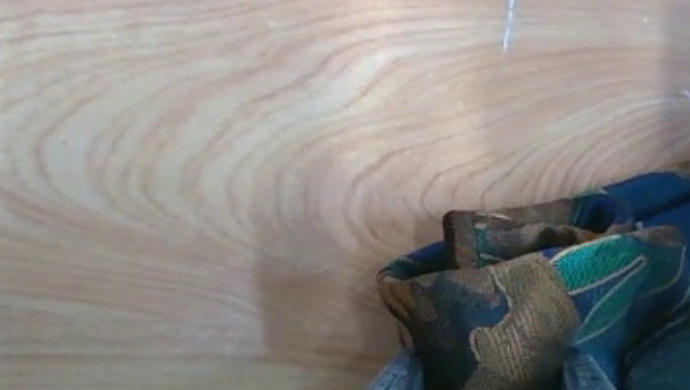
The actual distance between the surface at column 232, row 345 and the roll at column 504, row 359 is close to 52 millimeters.
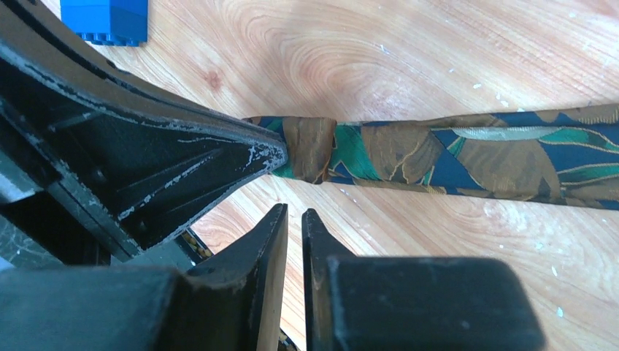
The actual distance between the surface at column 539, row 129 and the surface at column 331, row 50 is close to 117 millimeters.
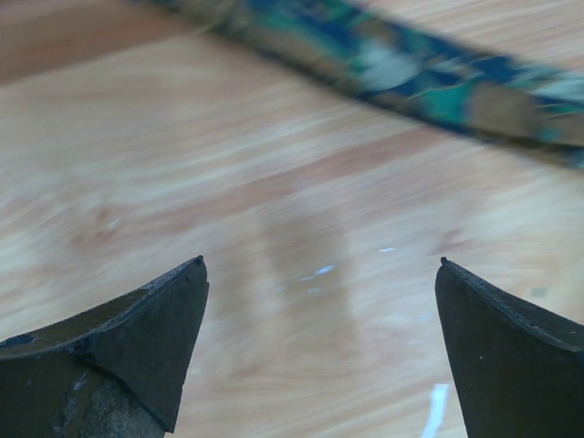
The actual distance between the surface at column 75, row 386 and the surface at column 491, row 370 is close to 93 millimeters.
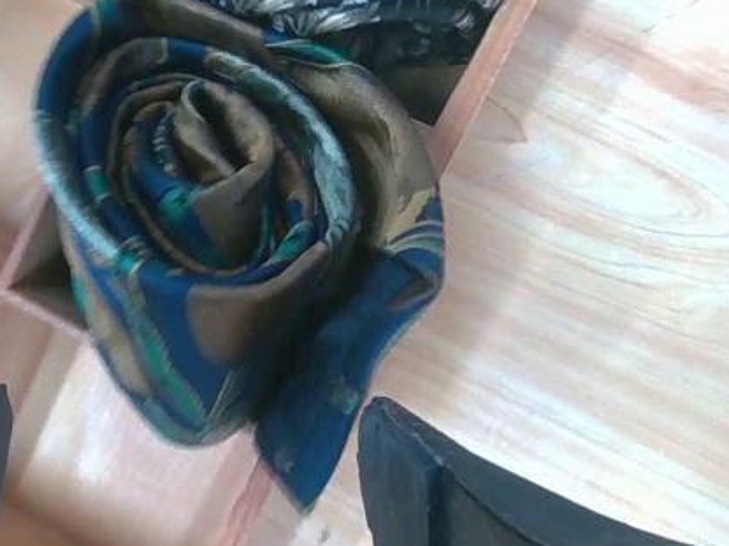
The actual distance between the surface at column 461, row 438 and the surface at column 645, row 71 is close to 115 millimeters.
